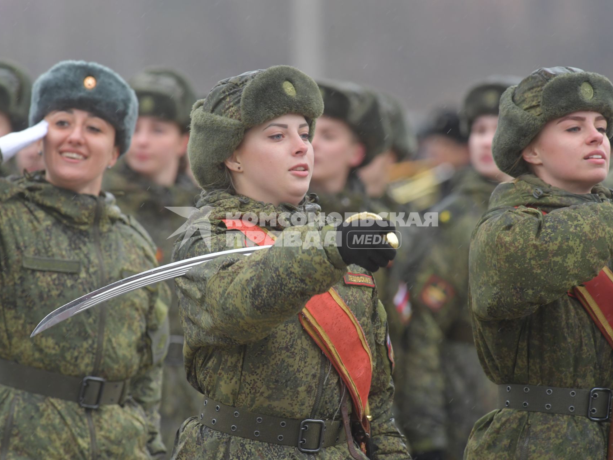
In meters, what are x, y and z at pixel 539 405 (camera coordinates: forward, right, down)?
(8.25, 0.97, 0.73)

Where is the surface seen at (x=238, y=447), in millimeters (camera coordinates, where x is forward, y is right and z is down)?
(7476, -255, 820)

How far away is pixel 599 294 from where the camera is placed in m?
8.23

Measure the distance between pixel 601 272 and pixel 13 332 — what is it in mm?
3084

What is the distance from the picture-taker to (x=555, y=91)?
832 centimetres

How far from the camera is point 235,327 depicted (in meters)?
6.94

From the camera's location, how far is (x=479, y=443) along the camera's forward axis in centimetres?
855

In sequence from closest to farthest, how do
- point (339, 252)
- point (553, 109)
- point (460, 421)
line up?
point (339, 252) → point (553, 109) → point (460, 421)

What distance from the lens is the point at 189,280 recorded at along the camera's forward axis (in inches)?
295

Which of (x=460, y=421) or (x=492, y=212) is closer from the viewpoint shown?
(x=492, y=212)

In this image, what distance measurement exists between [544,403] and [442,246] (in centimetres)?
830

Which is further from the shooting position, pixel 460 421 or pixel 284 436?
pixel 460 421

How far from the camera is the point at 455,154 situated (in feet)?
75.1

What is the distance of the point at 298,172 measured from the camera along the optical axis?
26.1ft

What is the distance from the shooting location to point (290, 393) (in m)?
7.50

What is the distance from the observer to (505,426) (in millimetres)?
8393

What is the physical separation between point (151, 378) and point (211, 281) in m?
3.98

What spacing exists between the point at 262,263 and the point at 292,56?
104 ft

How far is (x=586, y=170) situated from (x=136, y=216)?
794 cm

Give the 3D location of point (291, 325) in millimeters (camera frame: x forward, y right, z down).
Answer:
(7574, -56, 364)

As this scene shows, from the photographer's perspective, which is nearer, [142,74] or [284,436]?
[284,436]

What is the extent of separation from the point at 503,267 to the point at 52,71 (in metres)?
3.76

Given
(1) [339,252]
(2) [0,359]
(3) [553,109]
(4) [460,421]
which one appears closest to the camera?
(1) [339,252]
